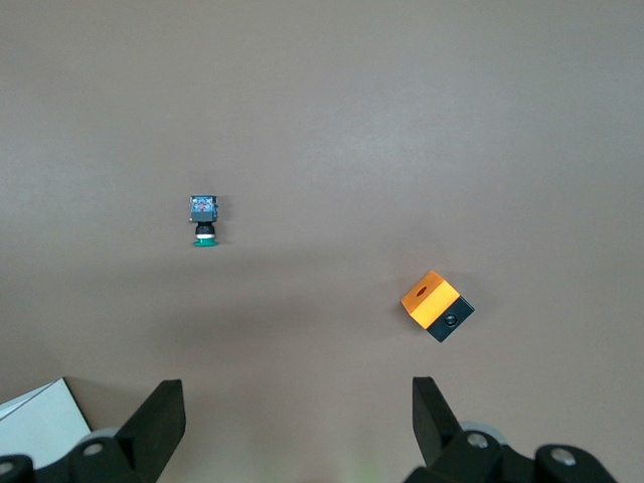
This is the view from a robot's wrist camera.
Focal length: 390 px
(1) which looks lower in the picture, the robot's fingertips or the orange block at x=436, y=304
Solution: the robot's fingertips
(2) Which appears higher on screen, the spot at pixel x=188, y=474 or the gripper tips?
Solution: the gripper tips
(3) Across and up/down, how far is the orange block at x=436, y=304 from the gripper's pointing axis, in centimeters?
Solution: right: 17.5 centimetres, down: 7.4 centimetres
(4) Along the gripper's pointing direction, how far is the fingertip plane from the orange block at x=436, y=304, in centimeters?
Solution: 38.8 centimetres
